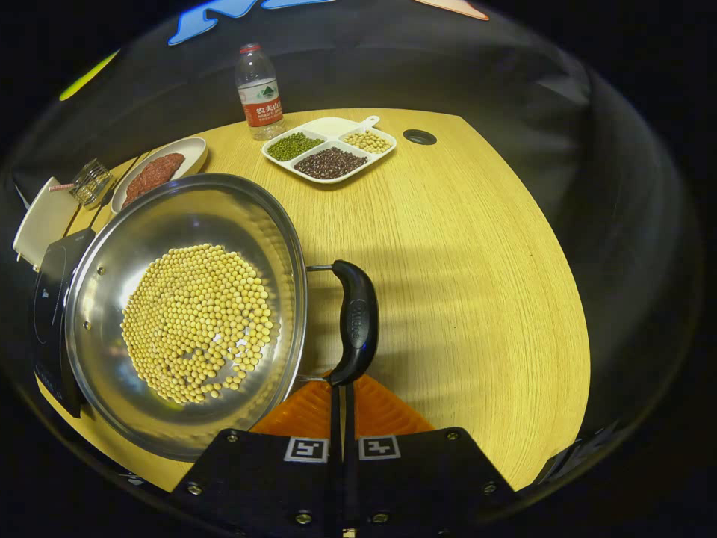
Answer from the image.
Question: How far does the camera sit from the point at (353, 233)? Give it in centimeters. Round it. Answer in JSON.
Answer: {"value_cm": 23}

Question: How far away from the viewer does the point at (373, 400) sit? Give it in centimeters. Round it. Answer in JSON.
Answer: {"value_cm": 10}

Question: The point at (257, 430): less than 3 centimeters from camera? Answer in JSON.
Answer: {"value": false}

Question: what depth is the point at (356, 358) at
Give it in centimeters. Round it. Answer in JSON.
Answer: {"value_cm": 10}

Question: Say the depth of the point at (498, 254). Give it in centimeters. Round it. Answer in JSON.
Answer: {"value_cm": 22}

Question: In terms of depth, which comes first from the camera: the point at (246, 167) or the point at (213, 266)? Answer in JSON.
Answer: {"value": "point at (213, 266)"}

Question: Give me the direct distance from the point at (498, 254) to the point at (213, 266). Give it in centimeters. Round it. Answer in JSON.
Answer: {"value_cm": 29}

